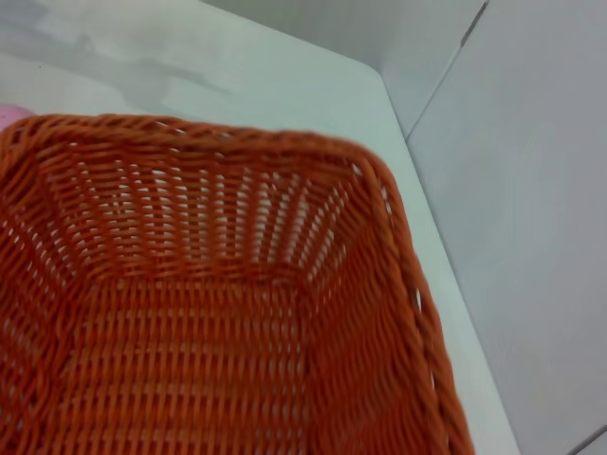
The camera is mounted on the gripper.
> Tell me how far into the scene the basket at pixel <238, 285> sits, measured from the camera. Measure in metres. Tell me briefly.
The basket at pixel <238, 285> sits 0.391 m from the camera.
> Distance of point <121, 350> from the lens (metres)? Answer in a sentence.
As far as I can tell, point <121, 350> is 0.329 m from the camera.
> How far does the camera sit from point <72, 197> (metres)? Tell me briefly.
Point <72, 197> is at a depth of 0.311 m.
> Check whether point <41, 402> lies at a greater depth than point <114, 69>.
no
